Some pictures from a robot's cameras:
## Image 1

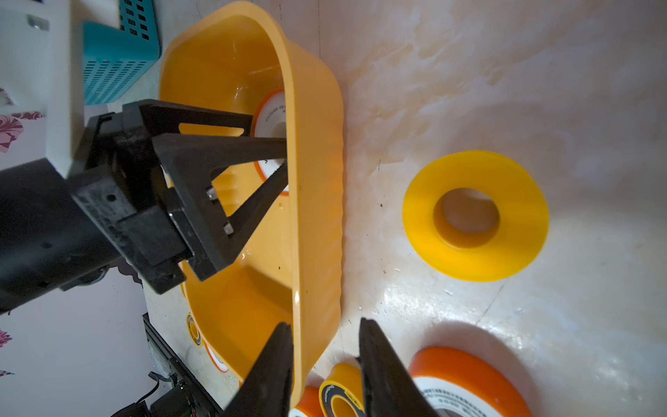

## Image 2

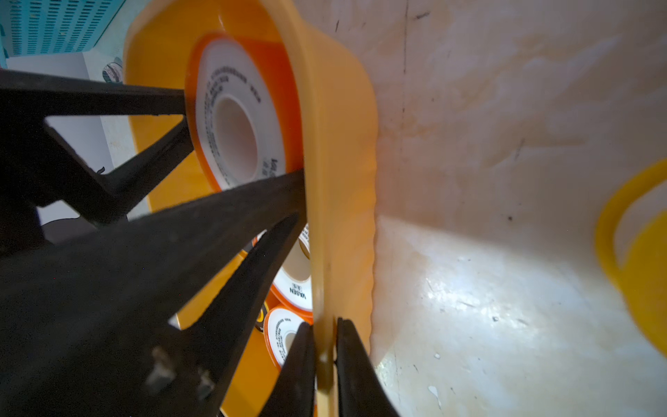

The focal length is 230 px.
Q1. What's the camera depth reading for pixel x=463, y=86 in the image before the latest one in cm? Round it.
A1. 12 cm

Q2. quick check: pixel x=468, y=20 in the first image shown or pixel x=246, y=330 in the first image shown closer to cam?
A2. pixel x=468, y=20 in the first image shown

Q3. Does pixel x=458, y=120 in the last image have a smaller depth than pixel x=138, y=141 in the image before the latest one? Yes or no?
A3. yes

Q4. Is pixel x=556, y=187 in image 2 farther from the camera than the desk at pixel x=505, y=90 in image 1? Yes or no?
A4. no

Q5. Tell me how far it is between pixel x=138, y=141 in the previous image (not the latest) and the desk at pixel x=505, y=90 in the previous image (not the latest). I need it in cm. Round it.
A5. 19 cm

